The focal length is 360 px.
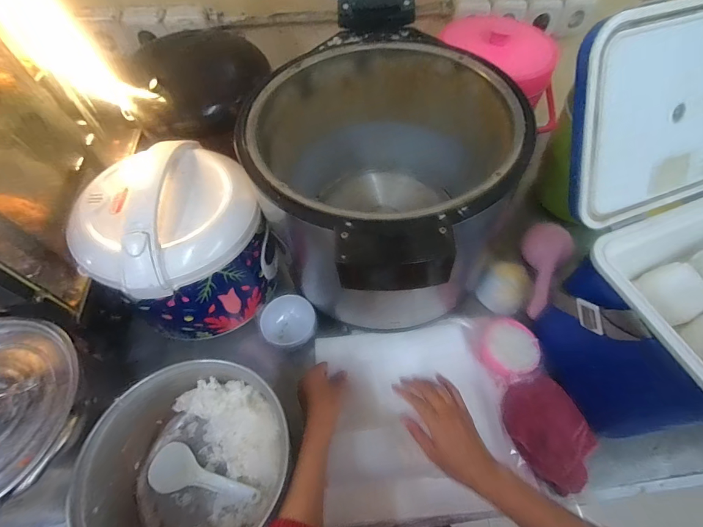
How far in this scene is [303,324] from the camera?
25.07 inches

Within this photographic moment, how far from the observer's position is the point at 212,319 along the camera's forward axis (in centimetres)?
58.1

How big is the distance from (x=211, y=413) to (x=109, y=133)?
22.29 inches

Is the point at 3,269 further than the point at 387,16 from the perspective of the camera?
No

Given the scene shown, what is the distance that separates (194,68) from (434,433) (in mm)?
719

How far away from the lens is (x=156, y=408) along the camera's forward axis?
1.762 ft

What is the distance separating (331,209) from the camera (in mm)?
393

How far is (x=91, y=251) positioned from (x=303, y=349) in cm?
33.6

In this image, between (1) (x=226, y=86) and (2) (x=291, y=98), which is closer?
(2) (x=291, y=98)

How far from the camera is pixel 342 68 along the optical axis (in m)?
0.58

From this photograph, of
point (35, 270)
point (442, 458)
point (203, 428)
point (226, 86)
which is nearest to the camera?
point (442, 458)

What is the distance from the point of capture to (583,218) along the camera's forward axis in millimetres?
420

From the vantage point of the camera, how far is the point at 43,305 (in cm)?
50.2

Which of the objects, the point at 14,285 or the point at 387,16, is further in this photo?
the point at 387,16

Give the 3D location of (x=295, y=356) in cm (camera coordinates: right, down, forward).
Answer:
(-9.5, 16.4, 63.9)

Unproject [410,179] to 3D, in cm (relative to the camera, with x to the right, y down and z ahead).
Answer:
(11.2, -15.5, 66.8)

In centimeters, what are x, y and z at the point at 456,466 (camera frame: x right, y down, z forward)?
(12.9, 24.7, 42.7)

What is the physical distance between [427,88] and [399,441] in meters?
0.54

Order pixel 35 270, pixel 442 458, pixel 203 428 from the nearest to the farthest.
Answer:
pixel 442 458 → pixel 35 270 → pixel 203 428

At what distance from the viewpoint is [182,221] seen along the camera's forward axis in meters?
0.50

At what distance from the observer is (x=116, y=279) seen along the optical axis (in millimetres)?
483

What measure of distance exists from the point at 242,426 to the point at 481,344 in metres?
0.38

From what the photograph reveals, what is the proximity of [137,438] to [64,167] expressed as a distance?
41.1cm
